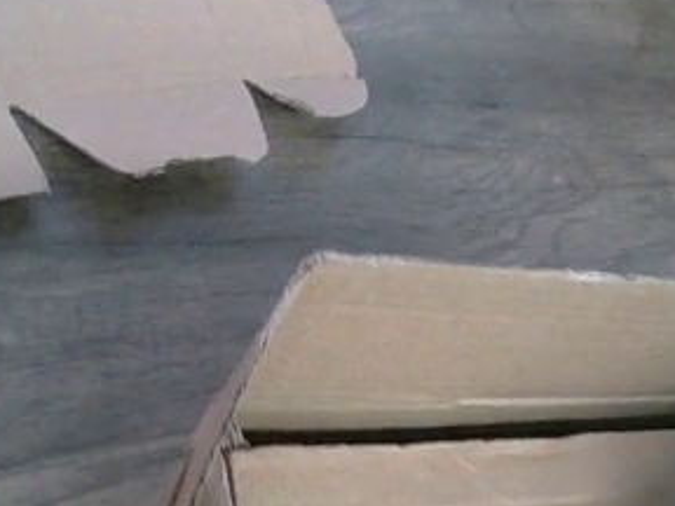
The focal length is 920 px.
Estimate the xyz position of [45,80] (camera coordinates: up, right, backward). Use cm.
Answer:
(5.8, -9.9, -30.8)

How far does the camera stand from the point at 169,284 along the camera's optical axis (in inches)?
11.59

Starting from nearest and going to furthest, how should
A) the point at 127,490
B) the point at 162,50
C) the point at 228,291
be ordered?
the point at 127,490
the point at 228,291
the point at 162,50

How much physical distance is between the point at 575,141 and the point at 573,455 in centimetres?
23.7

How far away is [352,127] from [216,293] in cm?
10.1

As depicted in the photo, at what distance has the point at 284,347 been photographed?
163mm

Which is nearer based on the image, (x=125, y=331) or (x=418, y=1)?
(x=125, y=331)

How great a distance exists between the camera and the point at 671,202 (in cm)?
43.5

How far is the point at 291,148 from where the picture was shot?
0.346 meters

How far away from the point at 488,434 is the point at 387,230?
13.1cm

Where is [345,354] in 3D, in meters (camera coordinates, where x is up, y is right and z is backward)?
(-0.019, 0.001, -0.173)

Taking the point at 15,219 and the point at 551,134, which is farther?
the point at 551,134

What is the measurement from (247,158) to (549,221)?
0.144 m

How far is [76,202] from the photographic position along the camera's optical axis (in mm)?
294

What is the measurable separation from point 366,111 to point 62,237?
0.465ft

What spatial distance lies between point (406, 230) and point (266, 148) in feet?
0.220

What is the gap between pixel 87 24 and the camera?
0.328 m

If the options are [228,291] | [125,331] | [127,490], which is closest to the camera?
[127,490]

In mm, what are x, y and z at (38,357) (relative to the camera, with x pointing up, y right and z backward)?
(-30, -87, -262)

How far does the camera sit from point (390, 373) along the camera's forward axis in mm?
185

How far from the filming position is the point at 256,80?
35.1 cm

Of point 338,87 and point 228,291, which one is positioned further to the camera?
point 338,87

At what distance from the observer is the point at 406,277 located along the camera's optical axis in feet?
0.510
